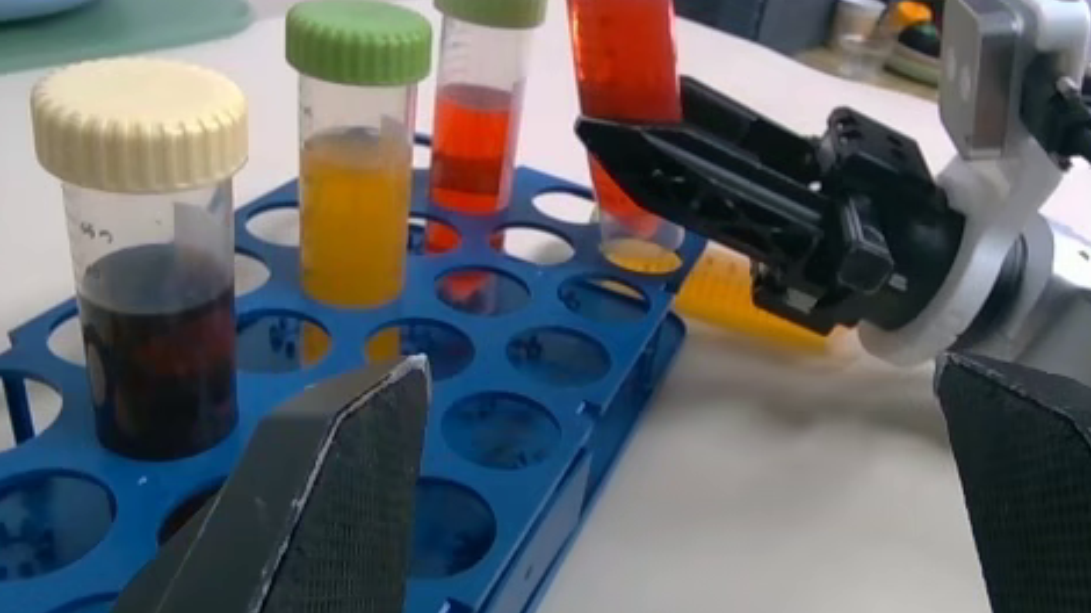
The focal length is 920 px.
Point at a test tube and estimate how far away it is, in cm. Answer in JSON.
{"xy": [145, 138], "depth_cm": 14.8}
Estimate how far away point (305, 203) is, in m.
0.231
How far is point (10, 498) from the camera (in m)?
0.173
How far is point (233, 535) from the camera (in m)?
0.065
